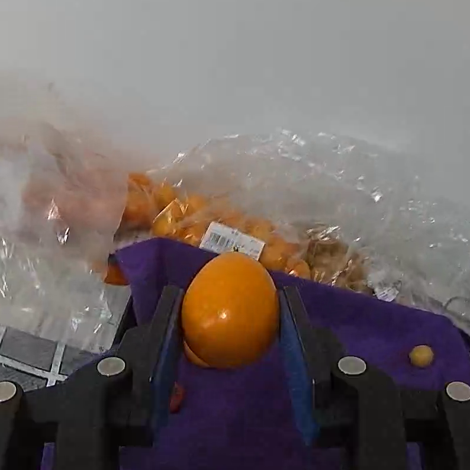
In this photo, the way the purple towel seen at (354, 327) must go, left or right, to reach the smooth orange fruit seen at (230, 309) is left.
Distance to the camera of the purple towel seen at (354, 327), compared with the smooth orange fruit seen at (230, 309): farther.
